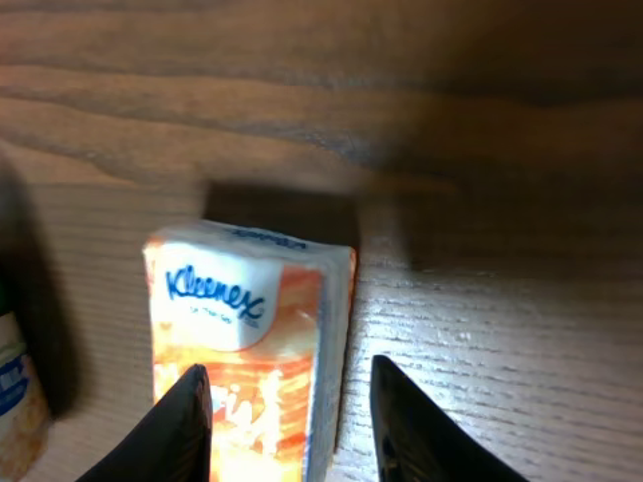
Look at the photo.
From where this photo was taken, how far away is the spot at pixel (219, 75)?
=> 123 mm
How far away does the spot at pixel (638, 32) sit from the point where this was shot?
=> 94 mm
Taking the spot at pixel (139, 105) as the closer one, how much farther is the spot at pixel (105, 336)?
=> 28 mm
Depth estimate for the spot at pixel (398, 455), please.
=> 80 mm
As seen in the photo, which lies farther from the camera: the spot at pixel (488, 162) or the spot at pixel (178, 125)?
=> the spot at pixel (178, 125)
The spot at pixel (488, 162) is how far from the spot at pixel (398, 455)?
=> 69 mm
